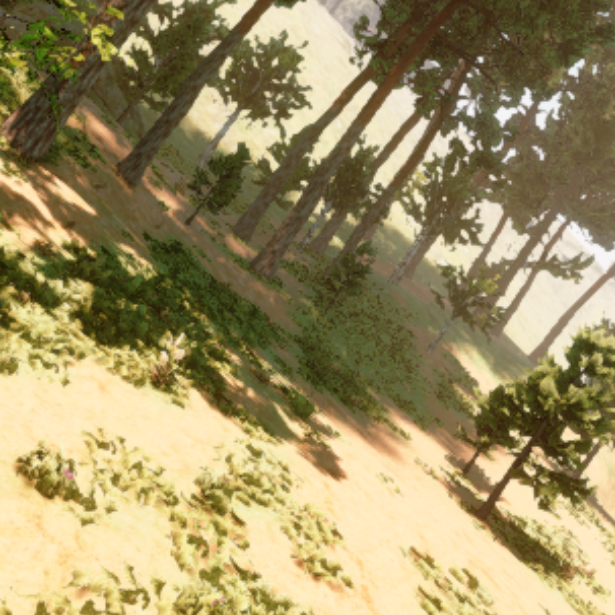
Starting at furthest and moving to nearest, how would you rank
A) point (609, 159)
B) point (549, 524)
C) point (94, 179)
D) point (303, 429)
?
point (609, 159)
point (549, 524)
point (94, 179)
point (303, 429)

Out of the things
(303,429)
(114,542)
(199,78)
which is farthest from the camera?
(199,78)

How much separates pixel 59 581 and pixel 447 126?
36.3 metres

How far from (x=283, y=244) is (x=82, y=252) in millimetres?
13802

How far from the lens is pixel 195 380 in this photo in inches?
499

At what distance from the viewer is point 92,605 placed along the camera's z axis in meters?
6.17

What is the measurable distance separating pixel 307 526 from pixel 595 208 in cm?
4725

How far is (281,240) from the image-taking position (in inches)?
1053

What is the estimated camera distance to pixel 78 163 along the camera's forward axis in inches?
684

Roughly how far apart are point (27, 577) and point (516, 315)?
251 feet

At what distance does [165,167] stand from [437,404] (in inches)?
683

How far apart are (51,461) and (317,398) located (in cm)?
1200

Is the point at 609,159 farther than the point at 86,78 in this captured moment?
Yes

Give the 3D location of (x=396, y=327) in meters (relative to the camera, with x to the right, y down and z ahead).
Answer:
(4.62, 0.73, 35.29)

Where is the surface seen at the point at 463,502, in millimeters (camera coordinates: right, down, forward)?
(4340, 5187, 20039)

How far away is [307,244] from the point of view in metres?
40.5

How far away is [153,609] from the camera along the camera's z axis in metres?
6.74

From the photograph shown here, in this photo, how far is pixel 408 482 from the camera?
704 inches

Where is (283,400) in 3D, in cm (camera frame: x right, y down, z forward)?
(-58, 192, 1529)

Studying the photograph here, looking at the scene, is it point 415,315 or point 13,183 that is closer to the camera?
point 13,183

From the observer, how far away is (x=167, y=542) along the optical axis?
25.8 feet

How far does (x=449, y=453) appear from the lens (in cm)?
2561

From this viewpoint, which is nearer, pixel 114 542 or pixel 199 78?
pixel 114 542
